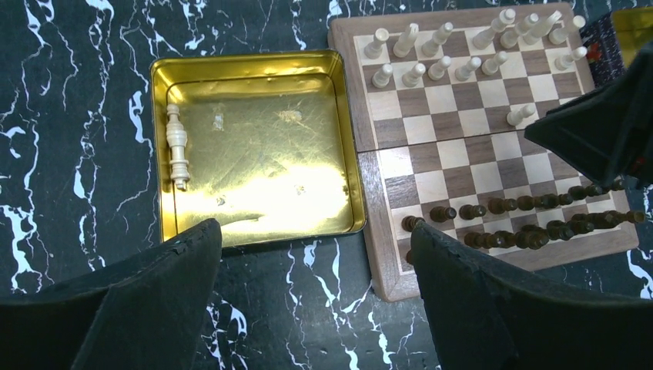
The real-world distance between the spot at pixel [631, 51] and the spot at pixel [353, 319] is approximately 42 cm.
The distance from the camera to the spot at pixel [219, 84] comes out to 33 cm.
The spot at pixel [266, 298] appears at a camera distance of 32 cm.
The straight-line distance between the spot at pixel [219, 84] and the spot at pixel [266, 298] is 21 cm.
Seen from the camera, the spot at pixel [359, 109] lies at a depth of 33 cm.
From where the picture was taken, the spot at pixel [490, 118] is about 35 cm away.
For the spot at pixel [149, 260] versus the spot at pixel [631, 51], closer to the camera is the spot at pixel [149, 260].
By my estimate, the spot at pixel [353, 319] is 32 cm from the camera.
